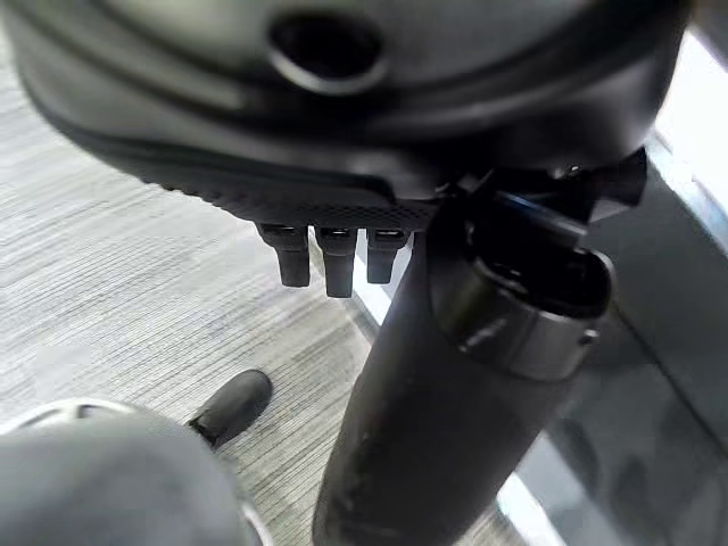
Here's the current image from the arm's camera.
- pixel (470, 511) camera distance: 3 inches
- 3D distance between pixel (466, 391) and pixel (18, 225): 31 inches
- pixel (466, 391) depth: 3 inches
